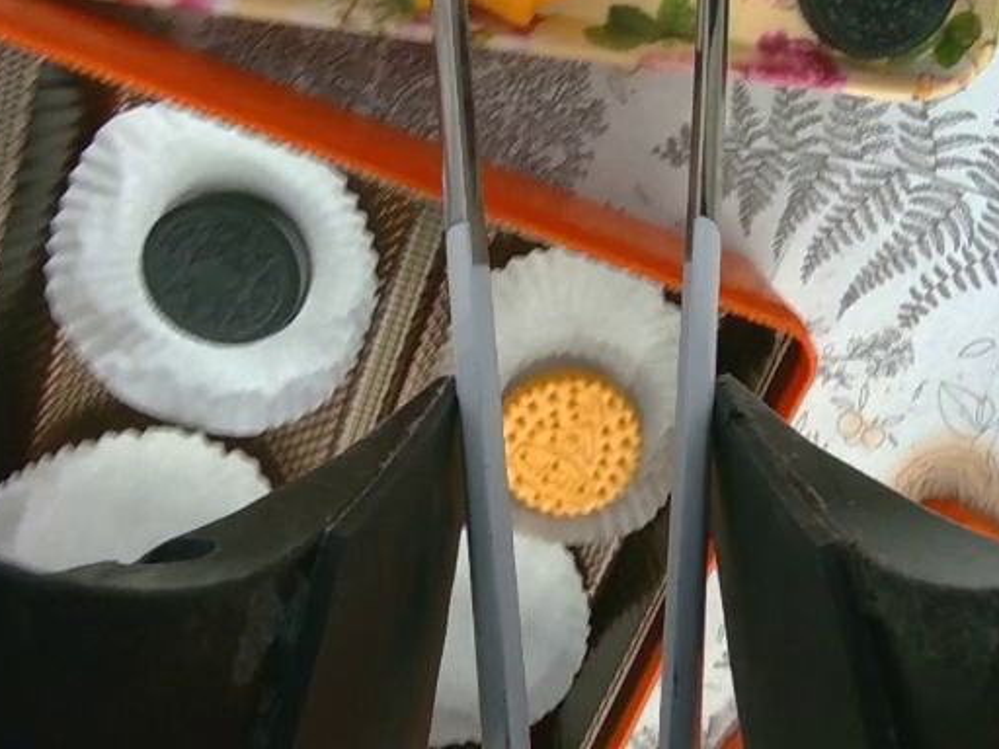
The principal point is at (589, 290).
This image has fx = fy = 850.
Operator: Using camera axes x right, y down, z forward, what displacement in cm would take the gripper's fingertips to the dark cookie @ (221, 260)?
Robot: (-10.6, -2.7, 9.6)
